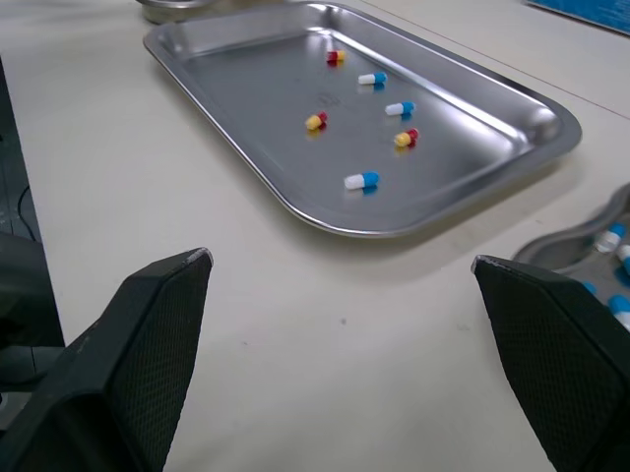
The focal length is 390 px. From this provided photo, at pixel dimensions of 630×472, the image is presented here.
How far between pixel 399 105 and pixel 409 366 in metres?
0.20

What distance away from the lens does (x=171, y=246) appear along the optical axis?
19.3 cm

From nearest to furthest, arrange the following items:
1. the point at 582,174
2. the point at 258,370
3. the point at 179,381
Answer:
the point at 179,381, the point at 258,370, the point at 582,174

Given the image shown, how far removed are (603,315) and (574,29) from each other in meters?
0.57

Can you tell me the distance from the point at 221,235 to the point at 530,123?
0.22 metres

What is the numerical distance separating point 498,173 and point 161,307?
19.1 centimetres

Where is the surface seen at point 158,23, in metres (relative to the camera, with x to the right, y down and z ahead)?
(-0.168, -0.232, 0.409)

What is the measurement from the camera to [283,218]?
0.21m

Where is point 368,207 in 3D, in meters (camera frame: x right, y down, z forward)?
(0.030, -0.017, 0.217)

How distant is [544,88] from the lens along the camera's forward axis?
1.196 ft

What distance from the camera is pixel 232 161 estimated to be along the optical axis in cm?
24.5

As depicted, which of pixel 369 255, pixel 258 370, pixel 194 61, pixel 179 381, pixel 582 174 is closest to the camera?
pixel 179 381

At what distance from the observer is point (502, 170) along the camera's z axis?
8.18 inches

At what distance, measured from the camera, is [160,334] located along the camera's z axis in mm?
69

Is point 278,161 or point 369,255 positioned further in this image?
point 278,161

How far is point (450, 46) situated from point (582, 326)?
444 millimetres

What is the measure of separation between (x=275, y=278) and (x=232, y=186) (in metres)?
0.08

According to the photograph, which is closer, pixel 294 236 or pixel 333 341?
pixel 333 341

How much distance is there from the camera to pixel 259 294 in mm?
171

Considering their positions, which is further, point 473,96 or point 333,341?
point 473,96

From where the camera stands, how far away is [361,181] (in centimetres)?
22.2

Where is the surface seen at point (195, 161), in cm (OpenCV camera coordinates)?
(-7.6, -4.9, 24.4)

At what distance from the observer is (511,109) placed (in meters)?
0.27
